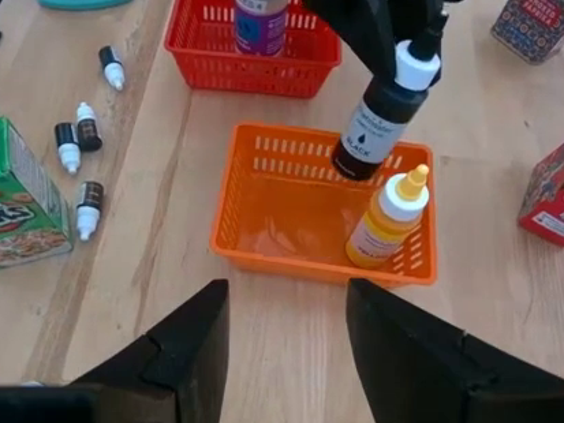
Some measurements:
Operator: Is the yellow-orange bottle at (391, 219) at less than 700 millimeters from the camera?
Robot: Yes.
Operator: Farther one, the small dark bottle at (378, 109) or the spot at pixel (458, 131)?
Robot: The spot at pixel (458, 131).
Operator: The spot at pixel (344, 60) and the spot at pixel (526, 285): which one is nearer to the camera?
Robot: The spot at pixel (526, 285).
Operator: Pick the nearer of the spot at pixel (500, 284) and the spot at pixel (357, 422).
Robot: The spot at pixel (357, 422).
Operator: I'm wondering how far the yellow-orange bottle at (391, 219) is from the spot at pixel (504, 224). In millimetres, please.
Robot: Approx. 161 millimeters.
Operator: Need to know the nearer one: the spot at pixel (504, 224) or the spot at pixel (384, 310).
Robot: The spot at pixel (384, 310).
